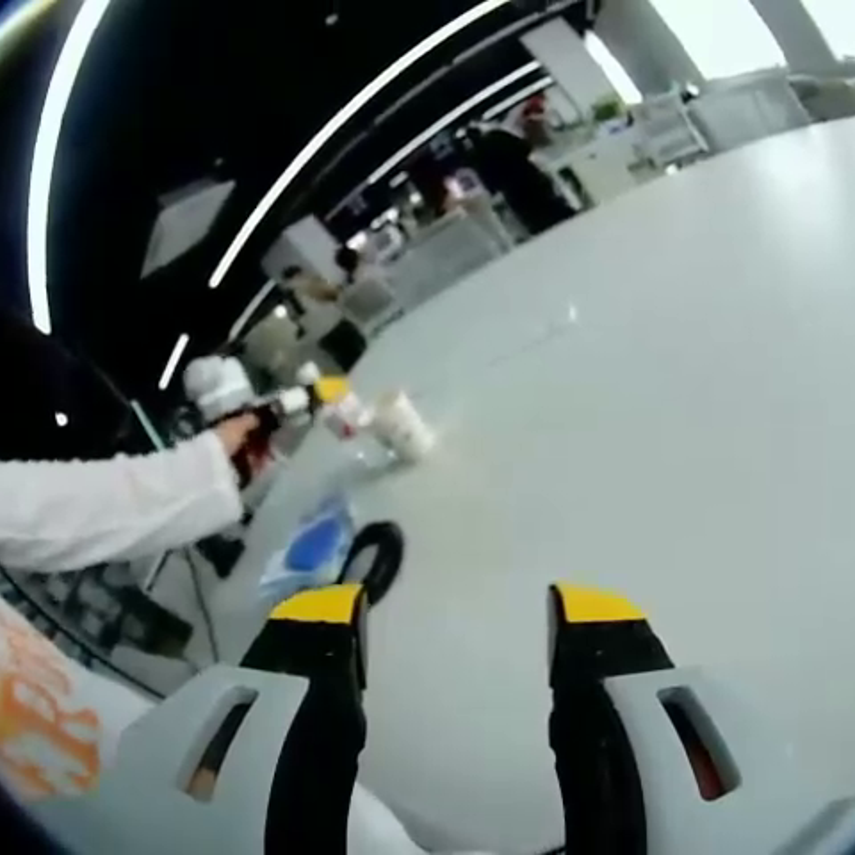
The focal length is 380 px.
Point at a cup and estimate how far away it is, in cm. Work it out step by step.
Pixel: (401, 428)
Opposite edges: (382, 441), (419, 416)
Size in pixels = sqrt((419 - 382)^2 + (441 - 416)^2) = 45 px
Real size ≈ 5.5 cm
Depth = focal length * real size / size in pixels = 380 * 5.5 / 45 = 46.4 cm
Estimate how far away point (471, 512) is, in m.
0.35
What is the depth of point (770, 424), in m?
0.20
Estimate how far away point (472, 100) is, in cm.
383.0
